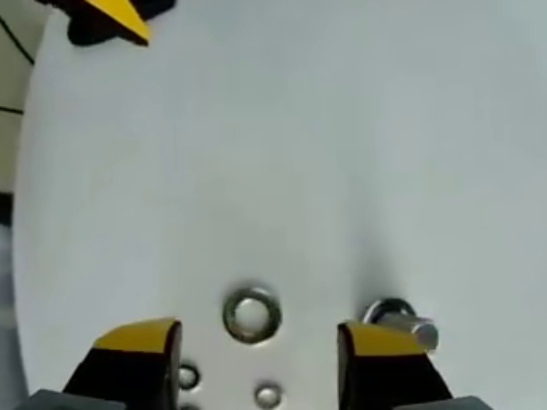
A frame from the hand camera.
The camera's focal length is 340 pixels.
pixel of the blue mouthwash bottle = not in the image
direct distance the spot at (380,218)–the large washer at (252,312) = 10.0 centimetres
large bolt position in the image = (399,320)
